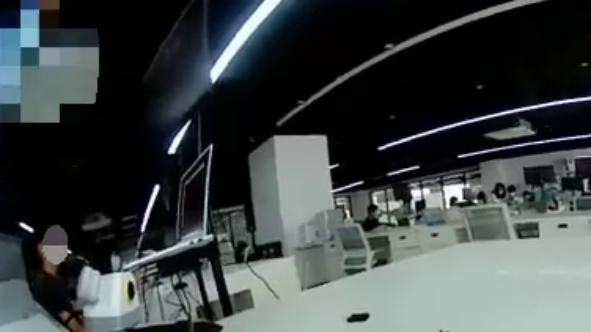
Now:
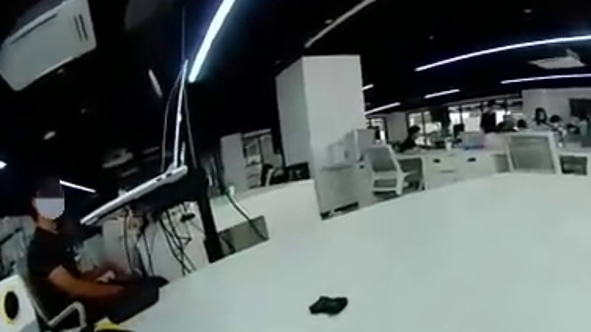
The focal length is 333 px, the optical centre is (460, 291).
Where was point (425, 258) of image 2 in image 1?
[408, 300]
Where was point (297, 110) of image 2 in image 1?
[270, 189]
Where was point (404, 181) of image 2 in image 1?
[373, 259]
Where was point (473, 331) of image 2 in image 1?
[442, 325]
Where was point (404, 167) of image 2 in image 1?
[373, 245]
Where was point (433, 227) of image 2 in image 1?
[410, 283]
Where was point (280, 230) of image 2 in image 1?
[264, 302]
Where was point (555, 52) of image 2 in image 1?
[508, 123]
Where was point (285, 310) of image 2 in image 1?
[322, 329]
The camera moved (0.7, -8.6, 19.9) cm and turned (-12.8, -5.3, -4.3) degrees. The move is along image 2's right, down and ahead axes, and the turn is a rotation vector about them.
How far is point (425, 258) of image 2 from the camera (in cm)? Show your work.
Same point in image 1: (408, 300)
Lens distortion: small
With the camera's turn undone = (408, 300) rotated by (12.8, 5.3, 4.3) degrees = (441, 222)
Shift in y = 222 − 258 = -36 px
Pixels from centre = 222 − 291 = -69 px
Depth = (focal length × move down − pixels from centre × move ahead) ÷ shift = (333 × (-8.6) − (-69) × 19.9) ÷ (-36) = (-2863.8 − (-1373.1)) ÷ (-36) = -1490.7 ÷ (-36) = 41.4 cm
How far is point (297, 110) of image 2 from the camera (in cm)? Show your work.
Same point in image 1: (270, 189)
Lens distortion: too large to triangulate
Depth ≈ 392.7 cm
